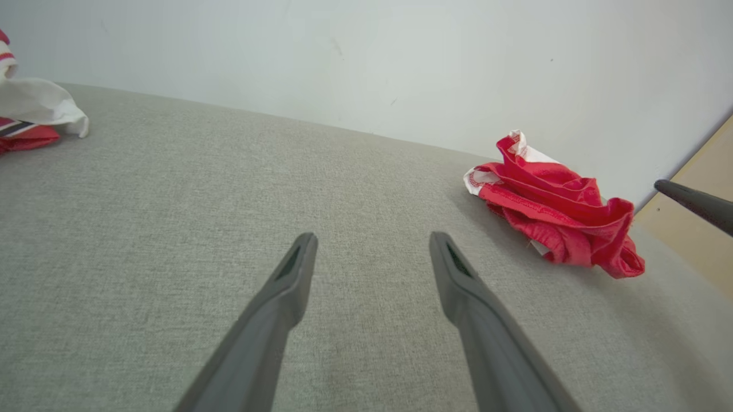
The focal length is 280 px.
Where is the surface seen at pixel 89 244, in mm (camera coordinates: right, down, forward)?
(-156, 28, 156)

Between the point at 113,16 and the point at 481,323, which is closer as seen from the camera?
the point at 481,323

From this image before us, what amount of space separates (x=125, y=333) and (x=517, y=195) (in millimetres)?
293

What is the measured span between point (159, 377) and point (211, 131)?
0.235m

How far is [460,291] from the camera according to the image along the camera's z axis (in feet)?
0.244

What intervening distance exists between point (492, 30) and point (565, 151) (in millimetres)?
529

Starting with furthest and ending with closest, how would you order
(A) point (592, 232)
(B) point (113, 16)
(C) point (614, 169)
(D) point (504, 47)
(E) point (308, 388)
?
(C) point (614, 169) → (D) point (504, 47) → (B) point (113, 16) → (A) point (592, 232) → (E) point (308, 388)

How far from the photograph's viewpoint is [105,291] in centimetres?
14.0

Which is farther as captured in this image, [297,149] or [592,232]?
[297,149]

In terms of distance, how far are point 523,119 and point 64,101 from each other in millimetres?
922

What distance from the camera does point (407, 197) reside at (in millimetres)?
285

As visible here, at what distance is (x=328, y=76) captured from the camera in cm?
62.5

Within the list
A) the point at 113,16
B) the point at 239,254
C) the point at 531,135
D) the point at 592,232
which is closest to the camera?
the point at 239,254

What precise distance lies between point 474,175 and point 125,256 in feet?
0.935

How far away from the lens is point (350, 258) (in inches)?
7.89

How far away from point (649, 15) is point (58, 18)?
1317 mm

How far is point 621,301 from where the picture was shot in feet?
0.877

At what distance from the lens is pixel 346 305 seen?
0.173 m

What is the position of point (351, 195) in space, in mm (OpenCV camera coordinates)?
(-11, -1, 260)

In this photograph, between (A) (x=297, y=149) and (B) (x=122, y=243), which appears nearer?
(B) (x=122, y=243)

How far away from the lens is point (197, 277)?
160 mm

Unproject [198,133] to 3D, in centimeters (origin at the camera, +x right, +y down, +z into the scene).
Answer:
(-16.6, -6.4, 28.2)

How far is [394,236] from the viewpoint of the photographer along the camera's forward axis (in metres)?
0.231
